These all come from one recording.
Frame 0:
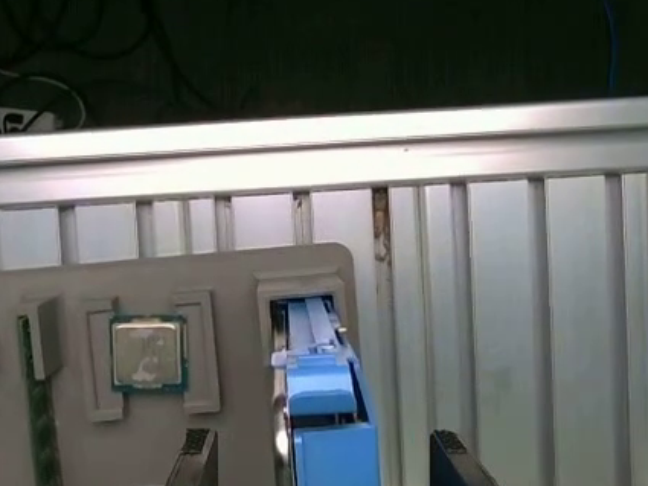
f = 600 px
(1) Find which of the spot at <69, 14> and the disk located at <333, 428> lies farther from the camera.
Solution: The spot at <69, 14>.
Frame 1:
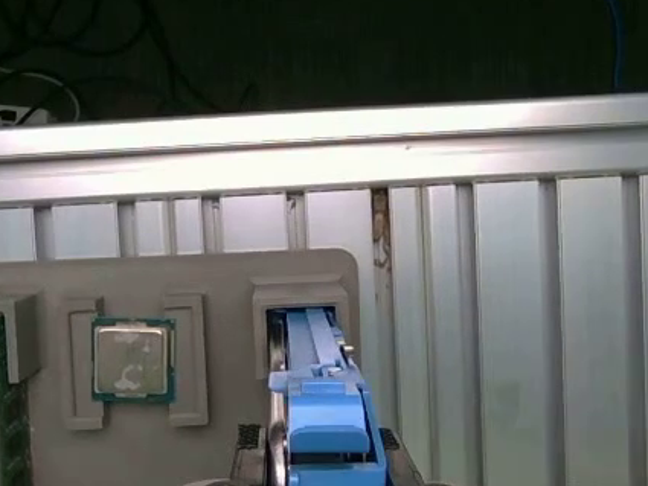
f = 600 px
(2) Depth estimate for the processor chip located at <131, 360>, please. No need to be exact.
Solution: 26 cm.
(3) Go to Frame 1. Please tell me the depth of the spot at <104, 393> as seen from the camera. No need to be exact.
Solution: 27 cm.
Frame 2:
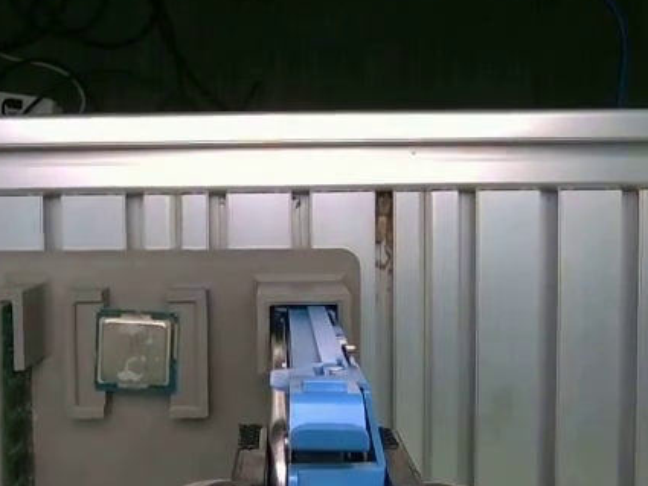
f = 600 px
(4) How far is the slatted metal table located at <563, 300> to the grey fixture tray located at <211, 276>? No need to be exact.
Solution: 17 cm.
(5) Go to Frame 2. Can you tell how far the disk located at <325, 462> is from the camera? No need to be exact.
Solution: 13 cm.
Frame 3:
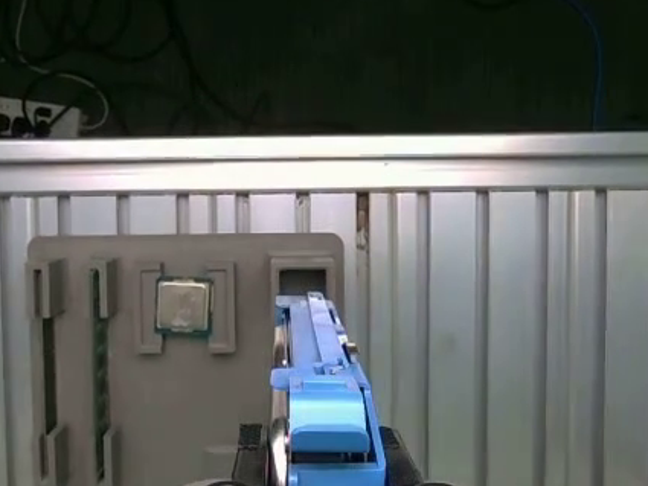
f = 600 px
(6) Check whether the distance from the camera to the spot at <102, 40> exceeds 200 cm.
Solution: Nope.
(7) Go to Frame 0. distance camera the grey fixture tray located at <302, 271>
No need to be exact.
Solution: 30 cm.
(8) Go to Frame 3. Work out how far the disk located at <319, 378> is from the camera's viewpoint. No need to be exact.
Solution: 15 cm.
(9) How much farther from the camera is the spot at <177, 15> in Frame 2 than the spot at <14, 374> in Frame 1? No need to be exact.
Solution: 83 cm.
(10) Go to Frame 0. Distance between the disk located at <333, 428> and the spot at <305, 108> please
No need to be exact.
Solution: 102 cm.
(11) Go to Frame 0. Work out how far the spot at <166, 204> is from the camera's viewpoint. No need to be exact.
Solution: 30 cm.
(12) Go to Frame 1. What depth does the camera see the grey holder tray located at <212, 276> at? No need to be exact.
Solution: 28 cm.
